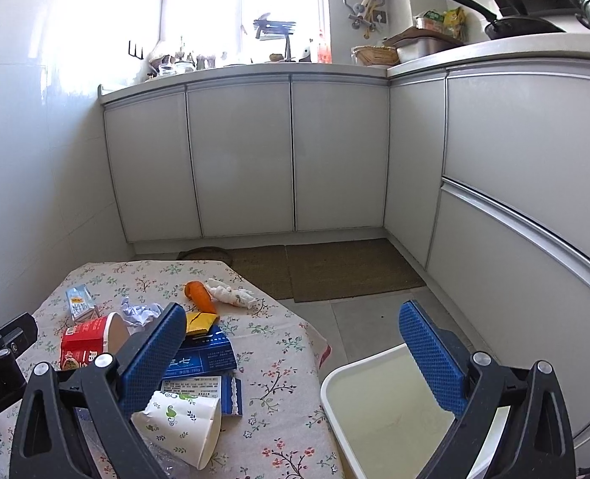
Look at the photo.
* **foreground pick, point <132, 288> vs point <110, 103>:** point <132, 288>
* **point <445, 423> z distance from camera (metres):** 0.31
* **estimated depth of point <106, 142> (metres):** 0.84
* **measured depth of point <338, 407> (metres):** 0.32
